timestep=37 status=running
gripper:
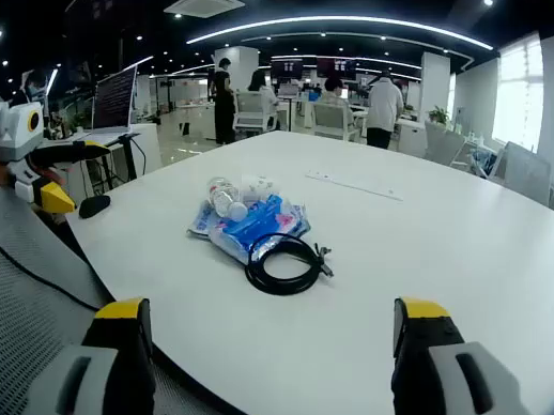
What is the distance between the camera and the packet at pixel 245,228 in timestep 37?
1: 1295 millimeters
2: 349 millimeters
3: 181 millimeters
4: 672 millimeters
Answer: 2
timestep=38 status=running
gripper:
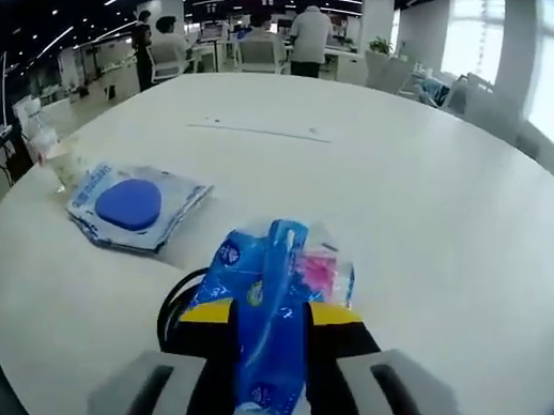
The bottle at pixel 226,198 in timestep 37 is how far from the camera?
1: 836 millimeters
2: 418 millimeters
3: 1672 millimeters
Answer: 2
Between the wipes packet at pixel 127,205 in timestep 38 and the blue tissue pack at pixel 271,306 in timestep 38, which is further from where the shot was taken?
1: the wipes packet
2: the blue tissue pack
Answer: 1
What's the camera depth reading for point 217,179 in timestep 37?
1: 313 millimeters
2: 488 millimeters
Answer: 2
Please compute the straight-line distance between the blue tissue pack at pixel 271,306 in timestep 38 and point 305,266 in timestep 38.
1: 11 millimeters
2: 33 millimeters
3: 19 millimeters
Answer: 2
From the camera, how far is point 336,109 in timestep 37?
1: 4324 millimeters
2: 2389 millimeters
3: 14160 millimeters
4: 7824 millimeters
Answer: 2
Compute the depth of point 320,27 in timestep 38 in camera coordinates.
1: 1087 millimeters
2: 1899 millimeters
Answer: 2
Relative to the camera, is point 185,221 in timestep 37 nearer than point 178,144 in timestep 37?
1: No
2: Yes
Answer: 2
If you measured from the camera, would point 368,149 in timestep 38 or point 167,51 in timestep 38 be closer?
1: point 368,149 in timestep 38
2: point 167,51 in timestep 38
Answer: 1
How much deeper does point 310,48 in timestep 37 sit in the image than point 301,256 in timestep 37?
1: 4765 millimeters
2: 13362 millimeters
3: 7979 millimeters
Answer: 1
